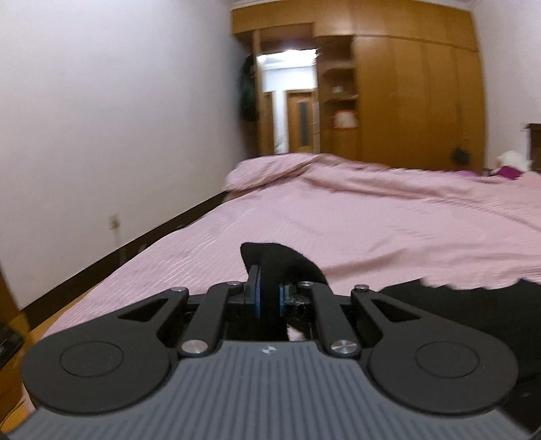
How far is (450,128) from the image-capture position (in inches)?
87.96

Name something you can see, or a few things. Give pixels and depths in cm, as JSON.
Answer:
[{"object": "cardigan", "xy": [473, 305], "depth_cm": 30.4}, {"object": "pink bed cover", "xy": [372, 220], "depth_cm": 68.2}, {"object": "white wall", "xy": [118, 118], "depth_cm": 137.5}]

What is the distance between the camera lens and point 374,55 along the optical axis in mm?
2270

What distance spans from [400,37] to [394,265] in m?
2.941

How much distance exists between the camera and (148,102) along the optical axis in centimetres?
160.6

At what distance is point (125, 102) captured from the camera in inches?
55.28

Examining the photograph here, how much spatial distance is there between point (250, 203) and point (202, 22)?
7.703ft

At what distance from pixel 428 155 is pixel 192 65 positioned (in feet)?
8.737

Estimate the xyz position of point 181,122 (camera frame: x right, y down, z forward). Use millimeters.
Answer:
(-764, -781, 1985)

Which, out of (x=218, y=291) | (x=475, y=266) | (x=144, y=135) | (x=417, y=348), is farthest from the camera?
(x=144, y=135)

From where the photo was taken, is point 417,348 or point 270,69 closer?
point 417,348

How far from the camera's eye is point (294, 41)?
2846 mm

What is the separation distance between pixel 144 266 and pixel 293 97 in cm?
346.6

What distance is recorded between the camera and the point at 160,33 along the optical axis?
1553mm

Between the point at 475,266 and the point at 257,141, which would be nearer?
the point at 475,266

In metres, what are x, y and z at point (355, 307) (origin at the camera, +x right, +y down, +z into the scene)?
(0.034, 0.037, 0.091)

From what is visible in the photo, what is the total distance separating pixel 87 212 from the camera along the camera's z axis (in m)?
1.208

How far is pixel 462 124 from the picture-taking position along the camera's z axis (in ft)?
7.089
